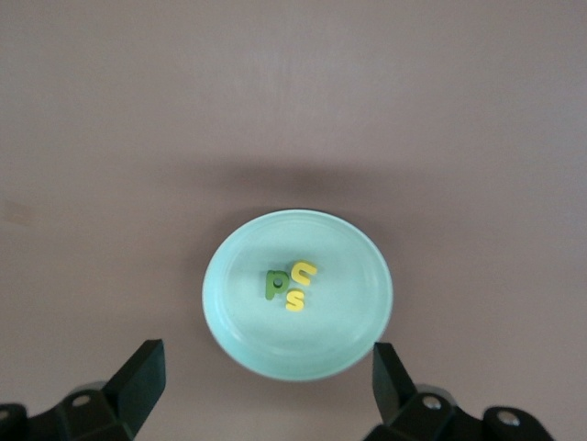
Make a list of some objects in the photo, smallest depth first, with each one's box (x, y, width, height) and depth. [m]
green letter p: [265, 270, 25, 30]; 0.389 m
turquoise plate: [203, 209, 190, 171]; 0.392 m
yellow letter s: [286, 288, 19, 23]; 0.392 m

